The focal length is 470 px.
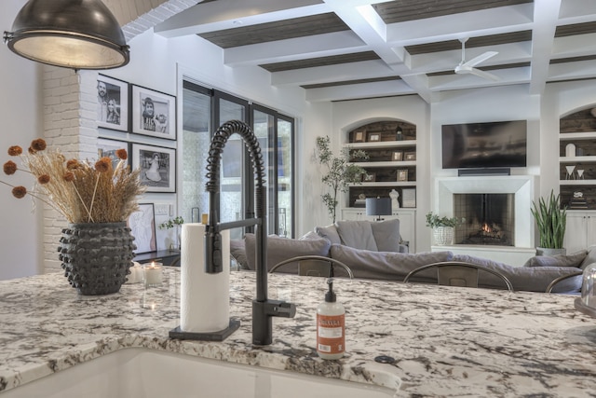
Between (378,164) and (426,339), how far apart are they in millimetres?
7460

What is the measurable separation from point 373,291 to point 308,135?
6.42m

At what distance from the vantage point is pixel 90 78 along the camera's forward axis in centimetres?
373

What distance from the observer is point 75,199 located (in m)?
1.44

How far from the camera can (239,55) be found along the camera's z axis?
5.62 metres

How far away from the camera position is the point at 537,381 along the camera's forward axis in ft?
2.64

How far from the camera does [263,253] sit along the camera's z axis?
1.03 metres

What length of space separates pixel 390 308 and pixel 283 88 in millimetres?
6146

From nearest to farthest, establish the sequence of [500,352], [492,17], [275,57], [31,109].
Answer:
[500,352] < [31,109] < [492,17] < [275,57]

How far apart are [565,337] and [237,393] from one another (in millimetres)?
733

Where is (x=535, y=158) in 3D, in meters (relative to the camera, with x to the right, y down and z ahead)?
(3.64, -0.62, 7.20)

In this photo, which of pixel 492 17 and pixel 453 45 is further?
pixel 453 45

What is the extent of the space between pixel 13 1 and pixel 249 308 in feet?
11.0

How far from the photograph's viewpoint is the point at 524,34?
5.25m

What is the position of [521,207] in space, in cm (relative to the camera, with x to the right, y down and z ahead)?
(343, 13, 721)

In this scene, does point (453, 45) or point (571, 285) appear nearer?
point (571, 285)

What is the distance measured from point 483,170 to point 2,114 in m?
6.52

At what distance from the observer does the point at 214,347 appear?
100 cm

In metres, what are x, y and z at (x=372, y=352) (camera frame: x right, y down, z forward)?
(0.15, 0.31, 0.94)

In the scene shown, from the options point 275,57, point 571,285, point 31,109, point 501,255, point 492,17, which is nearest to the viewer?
point 571,285

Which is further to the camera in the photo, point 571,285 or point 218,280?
point 571,285

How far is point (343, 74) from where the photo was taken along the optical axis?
20.9 feet

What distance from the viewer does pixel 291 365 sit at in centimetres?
92
